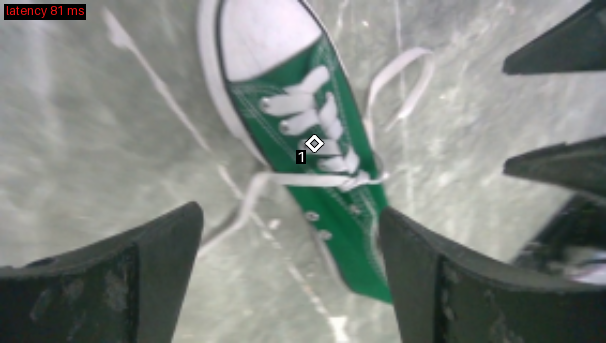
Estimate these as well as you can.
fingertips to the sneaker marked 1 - 57mm
